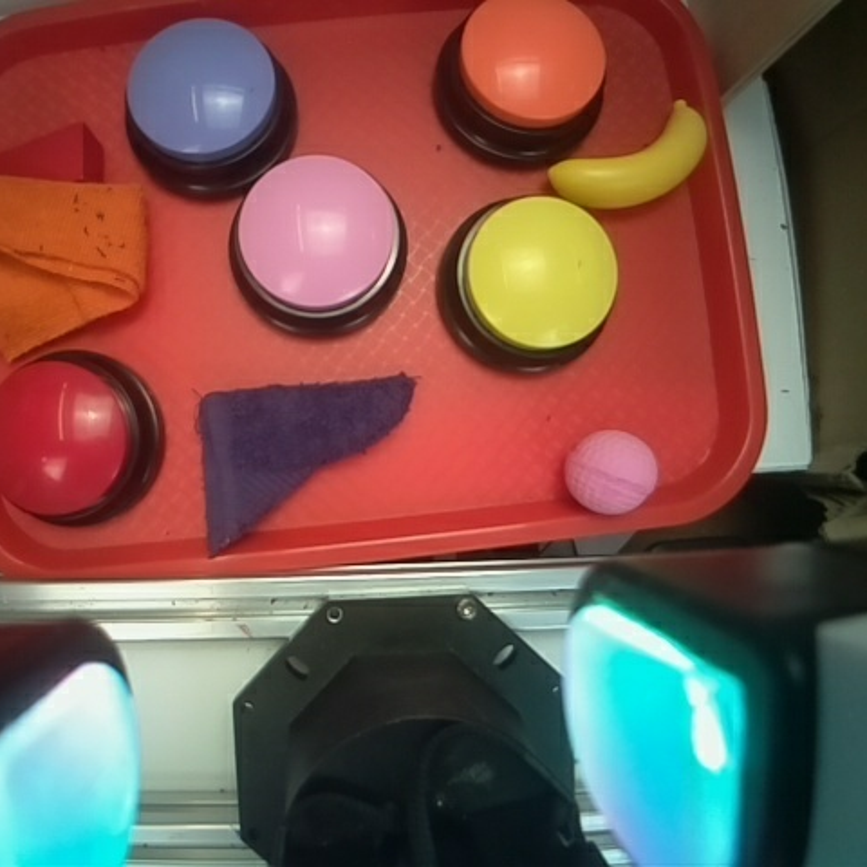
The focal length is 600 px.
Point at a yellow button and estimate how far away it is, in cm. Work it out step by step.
Location: (540, 271)
Edge pixels: (516, 200), (564, 346)
Apparent size = √((564 - 516)² + (346 - 200)²) = 154 px
Real size ≈ 7.0 cm
Distance = focal length × real size / apparent size = 600 × 7.0 / 154 = 27.3 cm
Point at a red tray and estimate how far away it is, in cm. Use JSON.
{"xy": [468, 474], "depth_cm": 30.5}
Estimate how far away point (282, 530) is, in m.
0.299
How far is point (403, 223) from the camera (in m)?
0.307
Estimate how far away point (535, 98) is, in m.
0.274
